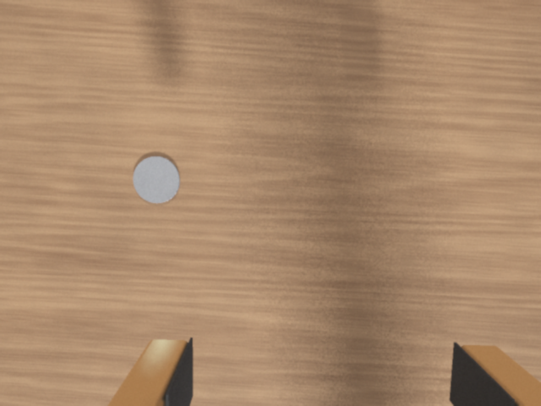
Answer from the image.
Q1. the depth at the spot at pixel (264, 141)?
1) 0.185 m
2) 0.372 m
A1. 1

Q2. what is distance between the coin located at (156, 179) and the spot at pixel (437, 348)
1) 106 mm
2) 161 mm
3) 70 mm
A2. 2

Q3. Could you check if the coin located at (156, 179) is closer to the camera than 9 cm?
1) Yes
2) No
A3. 2

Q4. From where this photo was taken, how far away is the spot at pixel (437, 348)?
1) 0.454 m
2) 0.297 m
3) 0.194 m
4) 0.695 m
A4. 3

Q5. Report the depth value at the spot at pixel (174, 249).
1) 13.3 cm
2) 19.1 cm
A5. 2

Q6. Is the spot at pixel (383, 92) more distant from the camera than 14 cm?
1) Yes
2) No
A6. 1

